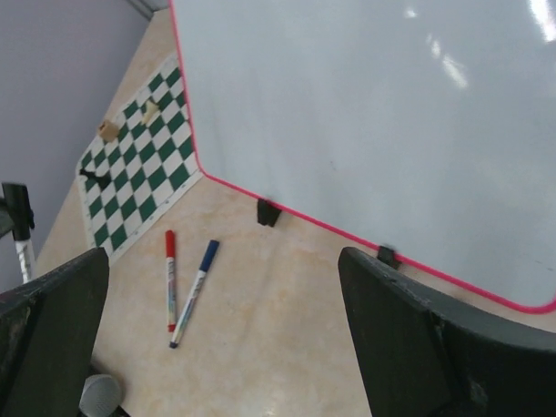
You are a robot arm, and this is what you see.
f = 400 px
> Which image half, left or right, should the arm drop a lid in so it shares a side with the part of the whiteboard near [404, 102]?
Right
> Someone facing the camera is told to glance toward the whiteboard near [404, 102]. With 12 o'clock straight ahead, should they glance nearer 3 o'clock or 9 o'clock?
9 o'clock
